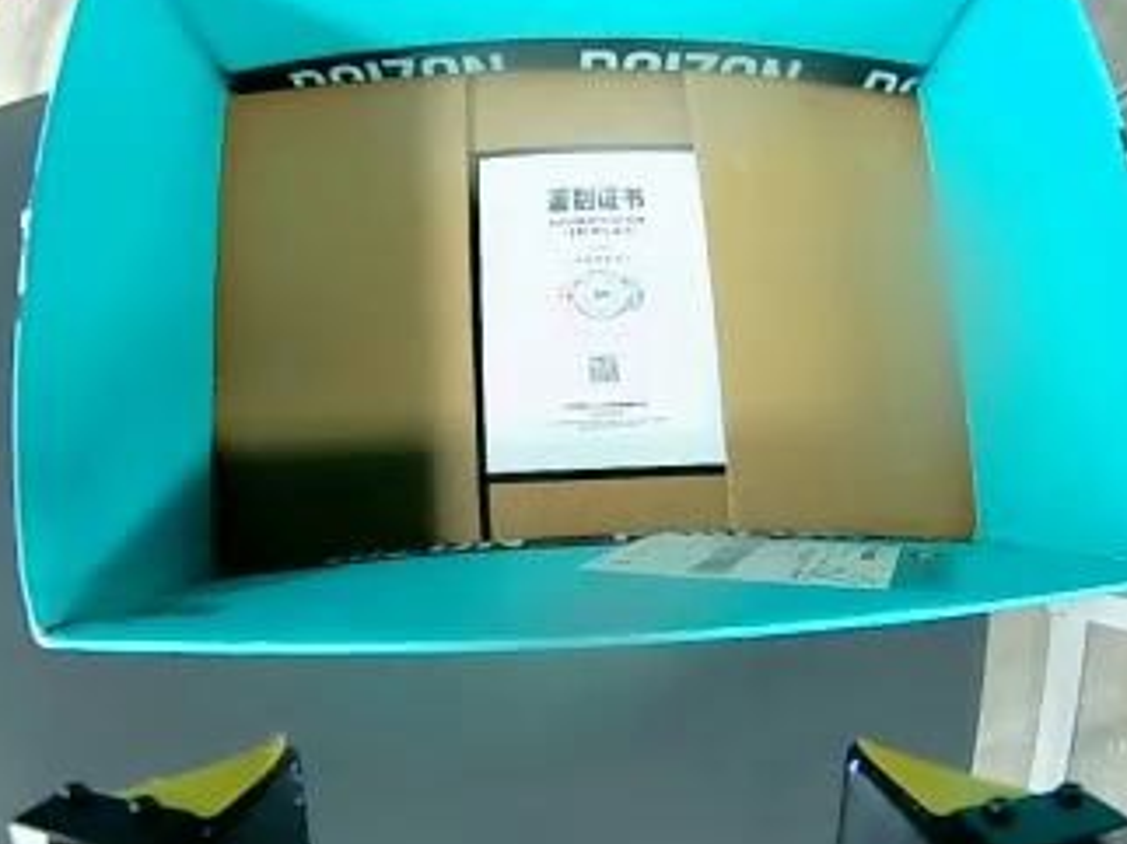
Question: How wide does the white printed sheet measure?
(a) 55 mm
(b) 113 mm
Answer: b

